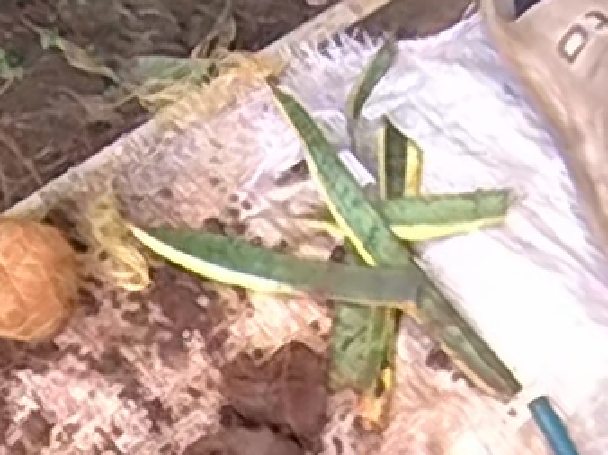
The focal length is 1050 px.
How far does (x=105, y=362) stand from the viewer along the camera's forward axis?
703 mm

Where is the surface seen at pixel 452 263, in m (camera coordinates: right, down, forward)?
(0.102, 0.025, 0.741)

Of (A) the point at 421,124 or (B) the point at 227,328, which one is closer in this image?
(B) the point at 227,328

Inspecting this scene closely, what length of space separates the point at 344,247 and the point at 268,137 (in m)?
0.102

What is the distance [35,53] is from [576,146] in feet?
1.353

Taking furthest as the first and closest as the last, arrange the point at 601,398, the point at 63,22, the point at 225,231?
the point at 63,22, the point at 225,231, the point at 601,398

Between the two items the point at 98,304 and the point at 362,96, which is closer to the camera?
the point at 98,304

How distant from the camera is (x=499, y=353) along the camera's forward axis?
2.344ft

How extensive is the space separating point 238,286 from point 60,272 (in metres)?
0.128

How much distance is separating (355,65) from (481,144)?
112mm

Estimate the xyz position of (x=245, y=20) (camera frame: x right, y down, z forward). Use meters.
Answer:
(-0.046, -0.163, 0.833)

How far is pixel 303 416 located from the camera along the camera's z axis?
0.669m

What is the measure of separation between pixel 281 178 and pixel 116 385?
192 millimetres

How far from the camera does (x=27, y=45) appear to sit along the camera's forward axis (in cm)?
82.1

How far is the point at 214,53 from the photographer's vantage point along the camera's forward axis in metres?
0.804

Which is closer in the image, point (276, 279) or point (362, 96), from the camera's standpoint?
point (276, 279)

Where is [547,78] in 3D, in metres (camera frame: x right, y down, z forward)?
(0.168, -0.104, 0.757)

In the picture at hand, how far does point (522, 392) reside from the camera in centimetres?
69.7

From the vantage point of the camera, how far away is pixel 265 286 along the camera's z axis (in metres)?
0.721

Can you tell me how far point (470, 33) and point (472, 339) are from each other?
0.832 feet

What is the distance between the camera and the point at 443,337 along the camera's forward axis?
70.8cm

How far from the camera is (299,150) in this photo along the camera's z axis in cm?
74.6

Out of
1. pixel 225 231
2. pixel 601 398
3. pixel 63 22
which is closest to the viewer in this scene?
pixel 601 398
